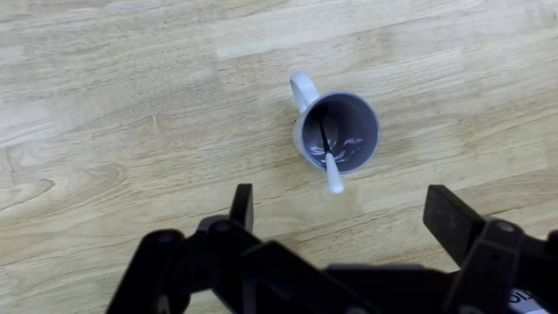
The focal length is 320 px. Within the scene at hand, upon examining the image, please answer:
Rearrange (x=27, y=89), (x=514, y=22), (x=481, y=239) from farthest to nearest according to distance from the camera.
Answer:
(x=514, y=22)
(x=27, y=89)
(x=481, y=239)

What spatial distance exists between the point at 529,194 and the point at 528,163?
48 millimetres

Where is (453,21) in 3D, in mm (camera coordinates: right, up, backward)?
(245, 195, -456)

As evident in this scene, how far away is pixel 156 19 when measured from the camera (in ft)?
1.384

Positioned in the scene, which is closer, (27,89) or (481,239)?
(481,239)

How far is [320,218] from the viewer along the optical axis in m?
0.461

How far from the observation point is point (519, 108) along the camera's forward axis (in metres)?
0.474

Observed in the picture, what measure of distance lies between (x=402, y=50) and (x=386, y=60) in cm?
2.8

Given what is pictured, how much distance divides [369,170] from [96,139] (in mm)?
378

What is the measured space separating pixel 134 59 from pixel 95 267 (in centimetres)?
28.7

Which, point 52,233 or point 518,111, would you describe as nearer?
point 52,233

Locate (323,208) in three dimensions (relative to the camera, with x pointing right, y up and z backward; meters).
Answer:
(0.061, -0.072, -0.460)

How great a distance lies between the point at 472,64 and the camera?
463 mm

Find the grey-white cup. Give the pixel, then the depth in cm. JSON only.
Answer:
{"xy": [366, 128], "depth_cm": 34.7}

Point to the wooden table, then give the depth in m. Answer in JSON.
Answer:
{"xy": [130, 130], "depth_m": 0.429}

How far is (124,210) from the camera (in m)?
0.436

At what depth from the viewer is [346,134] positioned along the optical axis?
404mm

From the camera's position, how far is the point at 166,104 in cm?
43.1

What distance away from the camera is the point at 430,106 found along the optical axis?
462 mm
